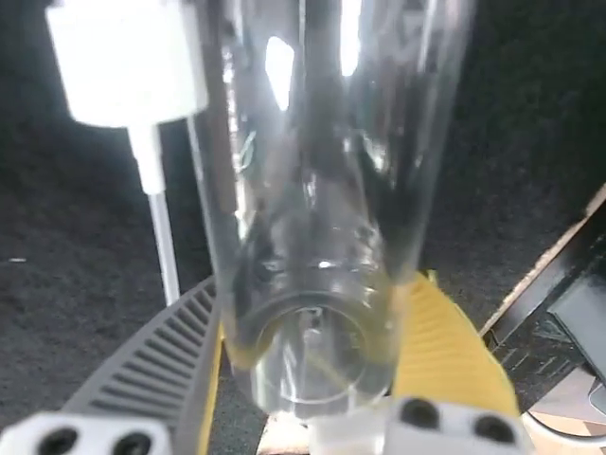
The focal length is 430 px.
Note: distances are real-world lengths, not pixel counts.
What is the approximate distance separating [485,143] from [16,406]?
18.3 centimetres

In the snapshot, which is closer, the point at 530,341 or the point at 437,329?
the point at 437,329

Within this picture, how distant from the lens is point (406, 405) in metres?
0.078

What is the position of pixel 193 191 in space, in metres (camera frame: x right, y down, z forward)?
(-0.026, -0.008, 0.115)

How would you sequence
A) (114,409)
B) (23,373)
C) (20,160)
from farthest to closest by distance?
(23,373), (20,160), (114,409)

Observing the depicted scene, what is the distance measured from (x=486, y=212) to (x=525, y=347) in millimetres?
66

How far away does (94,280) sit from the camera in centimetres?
13.0

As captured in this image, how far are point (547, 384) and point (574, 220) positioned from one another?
0.273 ft

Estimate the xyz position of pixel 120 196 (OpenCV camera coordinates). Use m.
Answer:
(-0.046, -0.007, 0.116)

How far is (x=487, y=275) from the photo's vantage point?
0.134 m

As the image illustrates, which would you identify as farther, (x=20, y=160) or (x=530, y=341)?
(x=530, y=341)

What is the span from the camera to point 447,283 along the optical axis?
135mm

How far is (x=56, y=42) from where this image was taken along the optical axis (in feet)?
0.240

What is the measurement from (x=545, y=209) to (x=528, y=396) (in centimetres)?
9.7

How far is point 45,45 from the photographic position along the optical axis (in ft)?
0.314

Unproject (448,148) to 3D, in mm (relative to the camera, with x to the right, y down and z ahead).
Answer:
(40, -19, 111)

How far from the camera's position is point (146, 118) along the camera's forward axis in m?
0.080

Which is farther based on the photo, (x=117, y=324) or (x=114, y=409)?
(x=117, y=324)

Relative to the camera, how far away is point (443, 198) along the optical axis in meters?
0.119

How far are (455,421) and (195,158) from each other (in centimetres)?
8.0

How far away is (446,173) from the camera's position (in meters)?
0.115

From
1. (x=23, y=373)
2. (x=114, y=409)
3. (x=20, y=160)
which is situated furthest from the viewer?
(x=23, y=373)

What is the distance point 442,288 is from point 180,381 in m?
0.086
